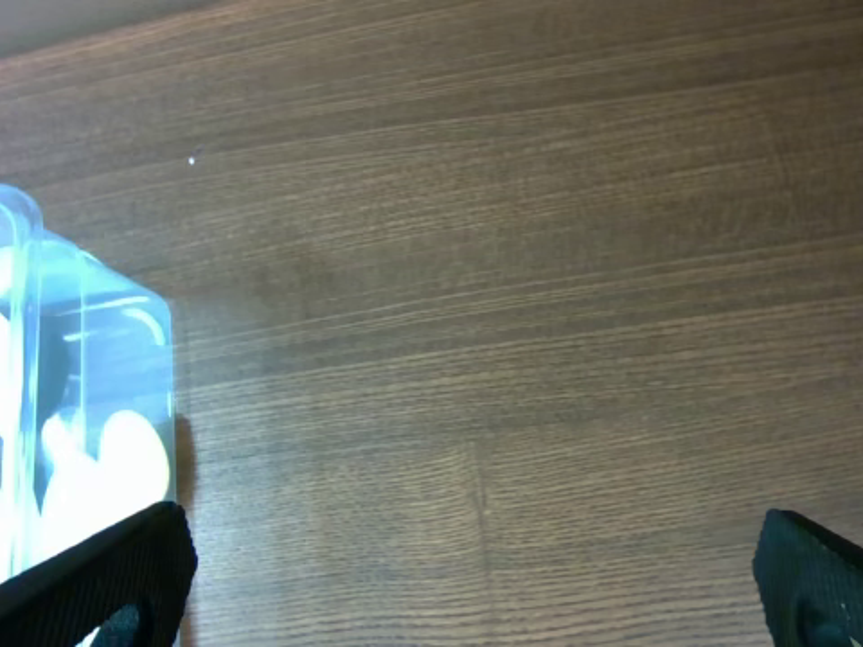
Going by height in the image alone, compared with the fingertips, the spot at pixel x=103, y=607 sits lower.
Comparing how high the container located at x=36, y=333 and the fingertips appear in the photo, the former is higher.
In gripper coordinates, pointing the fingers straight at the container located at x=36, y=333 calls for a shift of 8.2 inches to the left and 1.9 inches down.
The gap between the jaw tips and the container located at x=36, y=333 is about 10.9 inches.
